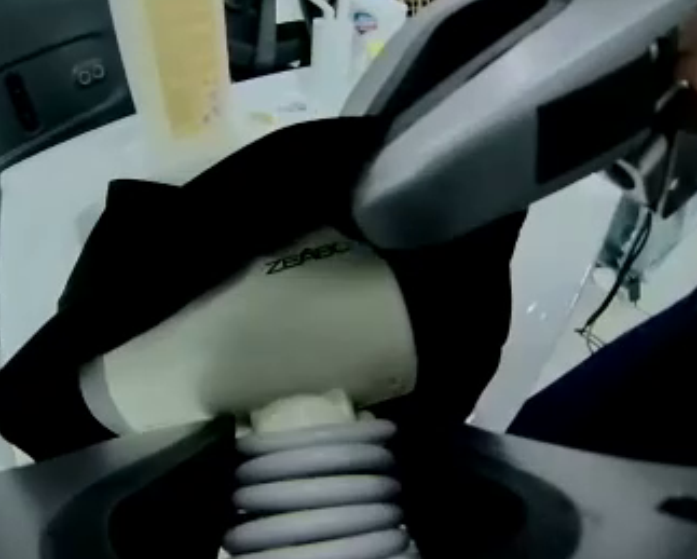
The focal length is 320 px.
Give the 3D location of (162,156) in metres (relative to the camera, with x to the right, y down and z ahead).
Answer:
(-0.197, -0.131, 0.300)

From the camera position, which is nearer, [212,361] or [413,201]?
[413,201]

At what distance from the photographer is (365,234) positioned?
0.073 metres

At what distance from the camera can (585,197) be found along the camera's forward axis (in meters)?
0.284

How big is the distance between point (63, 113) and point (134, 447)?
0.560m

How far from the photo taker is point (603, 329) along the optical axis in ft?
3.683

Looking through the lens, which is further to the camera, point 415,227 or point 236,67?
point 236,67

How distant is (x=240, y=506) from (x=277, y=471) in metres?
0.015

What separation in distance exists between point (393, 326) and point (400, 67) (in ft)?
0.244

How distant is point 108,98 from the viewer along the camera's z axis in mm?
403

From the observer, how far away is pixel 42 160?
0.858ft

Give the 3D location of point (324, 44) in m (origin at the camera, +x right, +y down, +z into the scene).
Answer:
(-0.027, -0.327, 0.387)

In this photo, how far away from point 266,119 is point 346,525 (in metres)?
0.436

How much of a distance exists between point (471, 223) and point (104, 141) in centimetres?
40.9

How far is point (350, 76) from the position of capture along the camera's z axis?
1.414 feet

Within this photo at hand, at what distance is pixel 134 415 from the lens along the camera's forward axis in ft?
0.276

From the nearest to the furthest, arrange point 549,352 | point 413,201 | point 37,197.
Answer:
point 413,201, point 549,352, point 37,197

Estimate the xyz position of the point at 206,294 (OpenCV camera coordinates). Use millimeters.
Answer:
(-38, 4, 82)

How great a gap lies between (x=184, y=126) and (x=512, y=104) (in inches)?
13.29

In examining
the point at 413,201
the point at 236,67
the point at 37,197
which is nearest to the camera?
the point at 413,201

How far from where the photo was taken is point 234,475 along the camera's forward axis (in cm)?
7.8

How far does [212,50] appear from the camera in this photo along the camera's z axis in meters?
0.262

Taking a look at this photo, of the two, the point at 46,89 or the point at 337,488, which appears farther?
the point at 46,89
